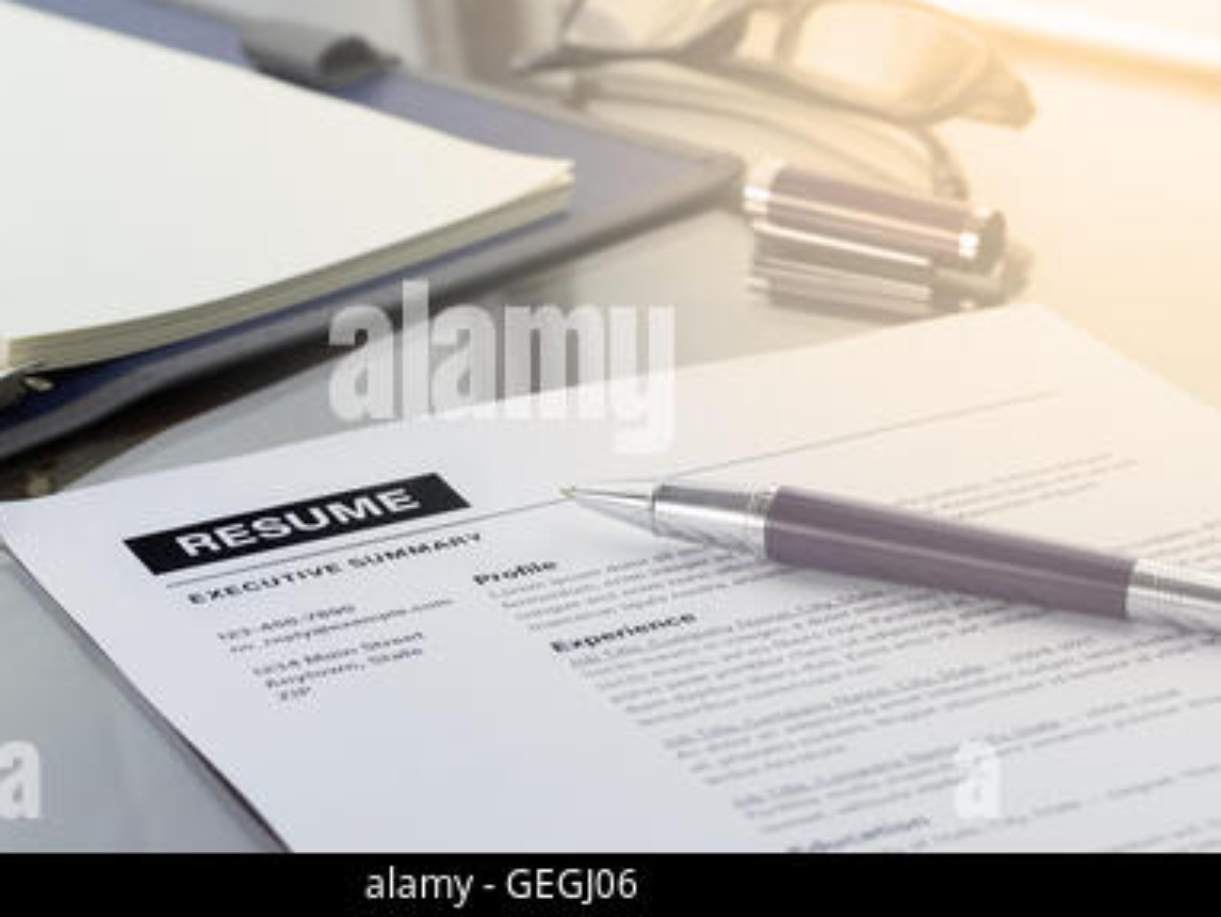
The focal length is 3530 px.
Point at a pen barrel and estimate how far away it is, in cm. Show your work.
Location: (941, 554)
Edge pixels: (768, 522), (1126, 589)
Size in pixels = sqrt((1126 - 768)**2 + (589 - 522)**2) = 364 px
Actual size ~ 6.6 cm
Distance = focal length * actual size / size in pixels = 3530 * 6.6 / 364 = 64.0 cm
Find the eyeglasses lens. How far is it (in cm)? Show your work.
Location: (883, 55)
Edge pixels: (794, 43), (986, 65)
Size in pixels = sqrt((986 - 794)**2 + (65 - 43)**2) = 193 px
Actual size ~ 4.6 cm
Distance = focal length * actual size / size in pixels = 3530 * 4.6 / 193 = 84.1 cm
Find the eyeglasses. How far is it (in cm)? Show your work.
Location: (791, 43)
Edge pixels: (567, 4), (1027, 94)
Size in pixels = sqrt((1027 - 567)**2 + (94 - 4)**2) = 469 px
Actual size ~ 11.6 cm
Distance = focal length * actual size / size in pixels = 3530 * 11.6 / 469 = 87.3 cm
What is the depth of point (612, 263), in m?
0.786
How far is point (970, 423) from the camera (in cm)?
69.5
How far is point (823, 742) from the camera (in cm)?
60.2
